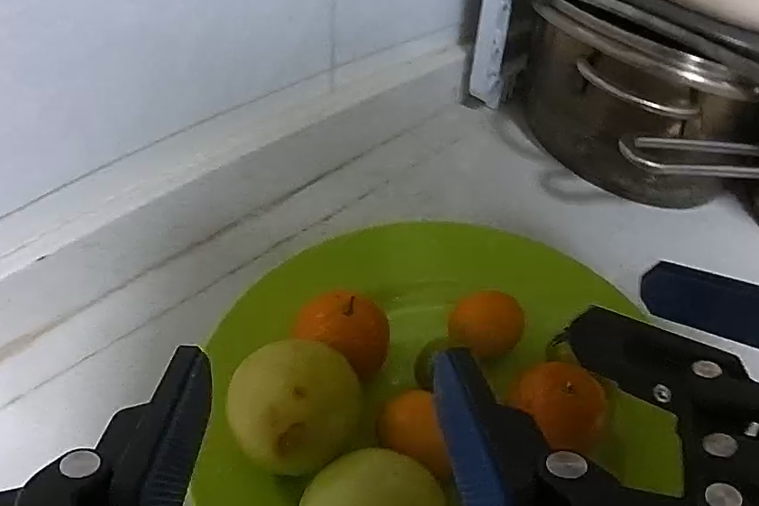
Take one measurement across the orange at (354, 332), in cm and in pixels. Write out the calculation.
Real size ≈ 3.9 cm
Edges: (308, 303), (387, 353)
Size in the image = √((387 − 308)² + (353 − 303)²) = 93 px
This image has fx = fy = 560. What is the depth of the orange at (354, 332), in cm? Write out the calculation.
Depth = focal length × real size ÷ size in the image = 560 × 3.9 ÷ 93 = 23.5 cm
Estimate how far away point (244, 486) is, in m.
0.188
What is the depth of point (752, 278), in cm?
28.6
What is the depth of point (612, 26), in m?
0.277
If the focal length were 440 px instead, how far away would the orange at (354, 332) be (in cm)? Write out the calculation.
Depth = focal length × real size ÷ size in the image = 440 × 3.9 ÷ 93 = 18.5 cm
